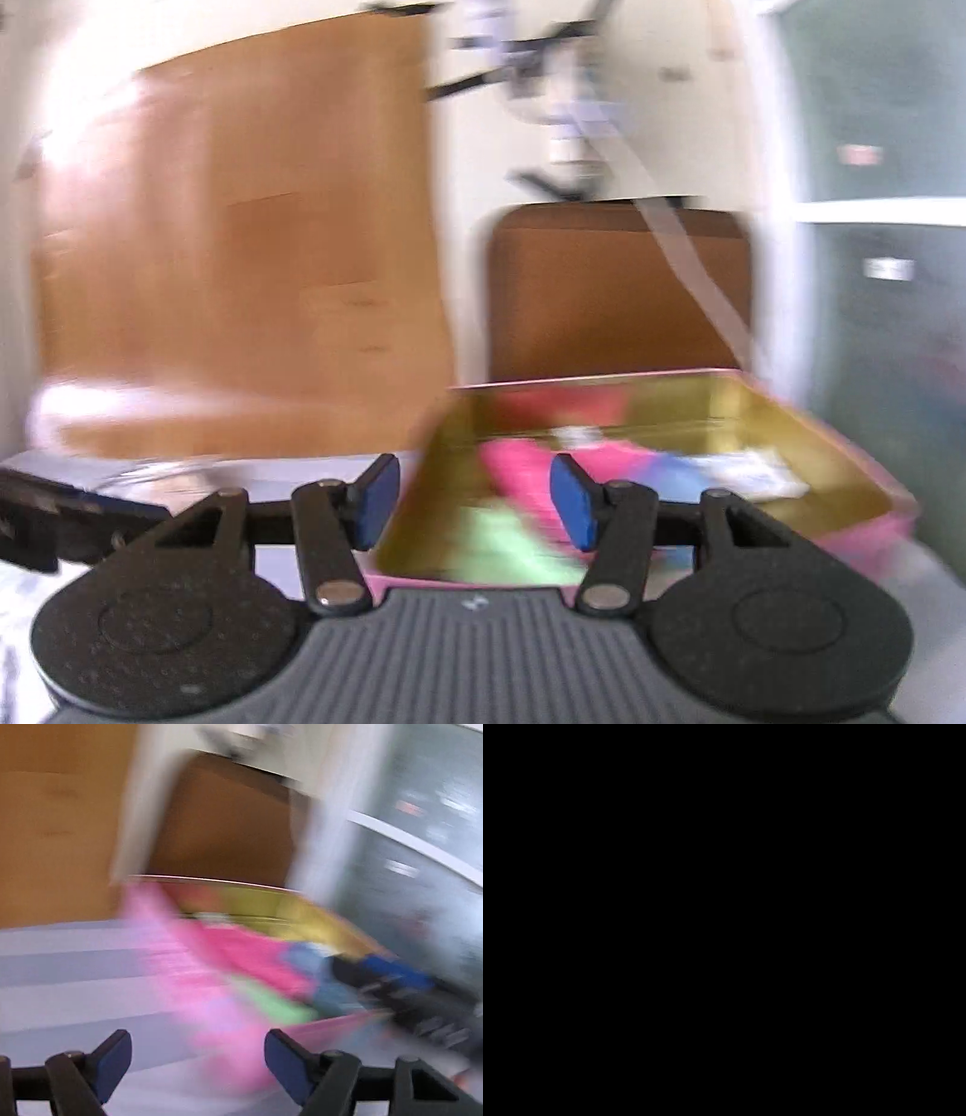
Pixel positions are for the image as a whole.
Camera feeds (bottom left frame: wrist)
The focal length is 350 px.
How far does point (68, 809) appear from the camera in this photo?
40.1 centimetres

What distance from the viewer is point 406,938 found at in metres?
0.558

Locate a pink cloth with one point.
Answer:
(190,981)

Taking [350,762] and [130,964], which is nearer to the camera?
[130,964]

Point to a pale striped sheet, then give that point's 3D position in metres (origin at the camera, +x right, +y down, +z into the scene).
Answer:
(65,972), at (-0.176, 0.050, 0.311)

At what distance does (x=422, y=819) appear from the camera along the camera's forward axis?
52.5 centimetres

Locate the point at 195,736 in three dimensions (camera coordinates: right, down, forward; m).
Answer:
(-0.062, -0.283, 0.472)

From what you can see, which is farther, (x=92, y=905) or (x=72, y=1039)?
(x=92, y=905)

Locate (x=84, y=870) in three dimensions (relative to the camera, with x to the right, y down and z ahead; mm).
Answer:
(-223, -76, 456)

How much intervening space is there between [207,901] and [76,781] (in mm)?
269

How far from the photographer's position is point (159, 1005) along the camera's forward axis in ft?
1.027

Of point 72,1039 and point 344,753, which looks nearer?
point 72,1039

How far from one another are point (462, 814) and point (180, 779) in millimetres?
456

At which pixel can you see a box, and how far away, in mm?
[292, 905], 569 mm

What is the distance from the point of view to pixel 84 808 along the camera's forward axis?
414mm

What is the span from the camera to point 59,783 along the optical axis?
37.5cm

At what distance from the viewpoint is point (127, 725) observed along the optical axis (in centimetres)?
39.5

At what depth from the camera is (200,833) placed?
53.9 cm

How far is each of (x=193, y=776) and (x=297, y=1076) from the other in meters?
0.470

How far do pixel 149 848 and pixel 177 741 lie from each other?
0.553ft
